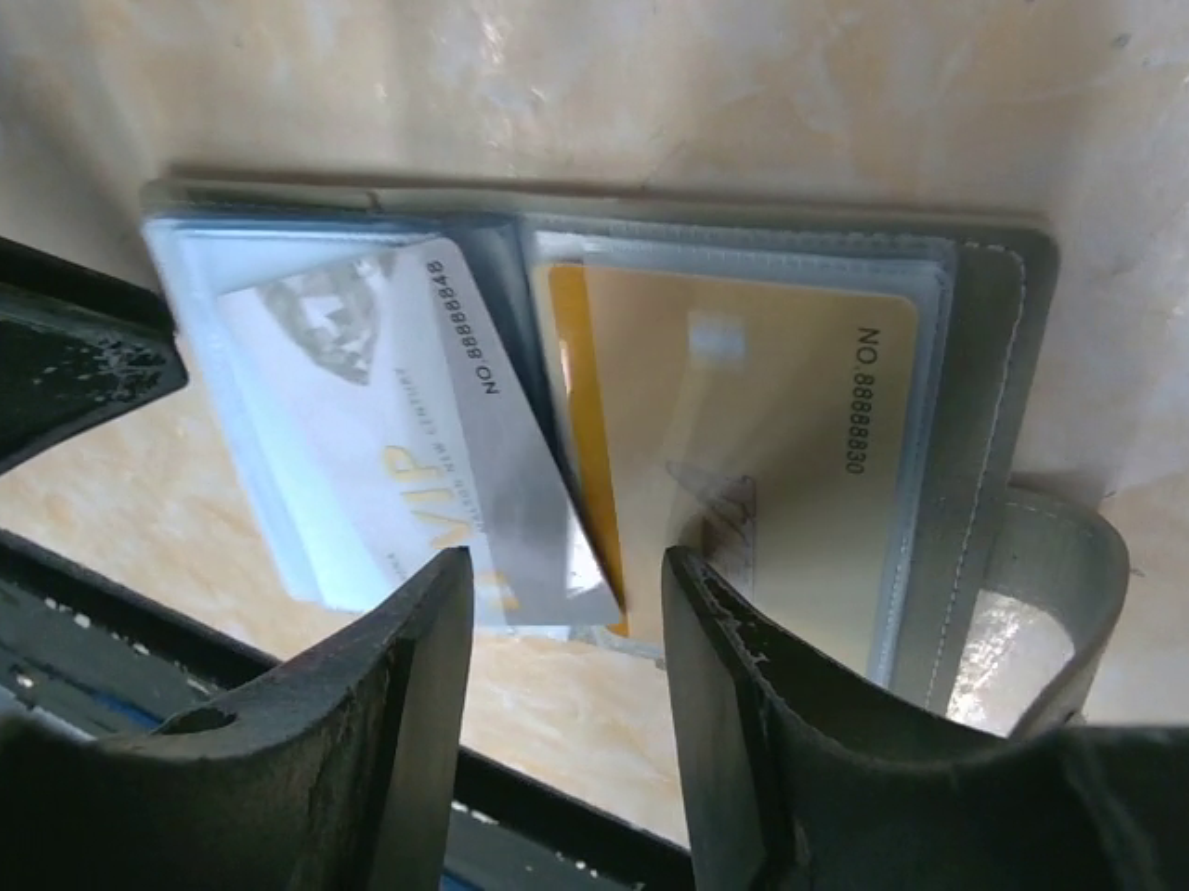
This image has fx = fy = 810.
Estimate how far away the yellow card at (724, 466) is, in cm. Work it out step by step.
Physical span ≈ 5.4 cm
Edges: (572, 450), (895, 484)
Apparent span = √((895 − 572)² + (484 − 450)²) = 325 px
Depth = focal length × physical span / apparent span = 810 × 5.4 / 325 = 13.5 cm
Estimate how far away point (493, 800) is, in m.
0.27
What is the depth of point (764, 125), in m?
0.11
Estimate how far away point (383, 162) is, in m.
0.14
